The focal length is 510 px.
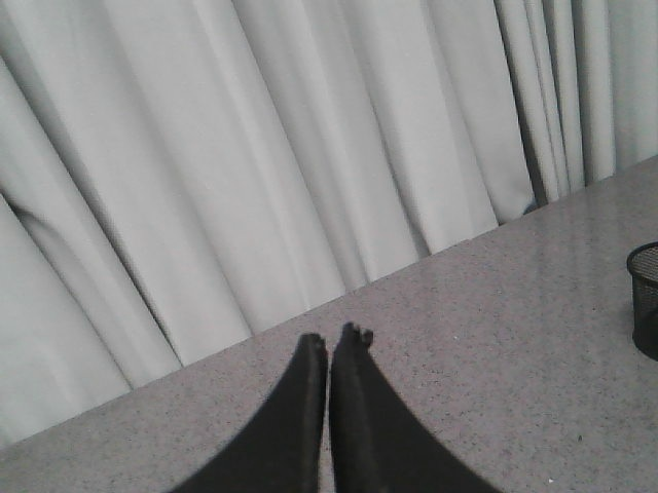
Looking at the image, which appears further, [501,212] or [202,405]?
[501,212]

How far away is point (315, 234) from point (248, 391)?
0.229 metres

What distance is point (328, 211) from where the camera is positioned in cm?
75.6

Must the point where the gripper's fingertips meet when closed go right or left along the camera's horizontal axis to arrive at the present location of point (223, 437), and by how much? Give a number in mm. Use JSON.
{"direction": "left", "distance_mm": 121}

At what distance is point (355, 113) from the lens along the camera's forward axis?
0.694 metres

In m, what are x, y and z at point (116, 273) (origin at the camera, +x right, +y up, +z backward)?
(-0.269, -0.060, -0.644)

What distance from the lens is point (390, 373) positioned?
60.5cm

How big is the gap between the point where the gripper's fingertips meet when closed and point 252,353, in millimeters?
620

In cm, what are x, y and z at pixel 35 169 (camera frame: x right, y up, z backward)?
(-33.0, 6.3, -57.4)

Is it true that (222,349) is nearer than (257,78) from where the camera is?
No

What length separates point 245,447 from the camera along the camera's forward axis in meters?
0.070

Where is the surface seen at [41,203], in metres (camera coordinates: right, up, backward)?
(-0.331, 0.026, -0.589)

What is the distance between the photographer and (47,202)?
0.588 metres

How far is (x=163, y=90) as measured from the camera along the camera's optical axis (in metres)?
0.629

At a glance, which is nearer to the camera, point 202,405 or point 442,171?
point 202,405

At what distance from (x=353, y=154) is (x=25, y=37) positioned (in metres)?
0.403

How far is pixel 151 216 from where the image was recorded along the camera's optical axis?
64.0 cm

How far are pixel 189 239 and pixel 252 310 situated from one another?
0.526ft

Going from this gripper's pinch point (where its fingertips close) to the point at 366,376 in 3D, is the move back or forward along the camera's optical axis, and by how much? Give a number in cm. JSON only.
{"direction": "back", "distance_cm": 2.5}

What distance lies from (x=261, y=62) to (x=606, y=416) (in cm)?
54.9

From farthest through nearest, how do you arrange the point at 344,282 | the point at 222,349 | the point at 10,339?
the point at 344,282, the point at 222,349, the point at 10,339

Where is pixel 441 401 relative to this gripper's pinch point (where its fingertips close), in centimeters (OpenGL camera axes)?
(12.1, -15.5, -43.2)

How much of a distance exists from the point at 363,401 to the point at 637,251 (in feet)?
1.782

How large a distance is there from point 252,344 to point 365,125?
1.152ft

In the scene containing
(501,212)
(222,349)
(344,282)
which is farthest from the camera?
(501,212)

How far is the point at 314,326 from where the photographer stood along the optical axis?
72.9 cm

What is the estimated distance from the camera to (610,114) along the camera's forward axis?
2.854 feet
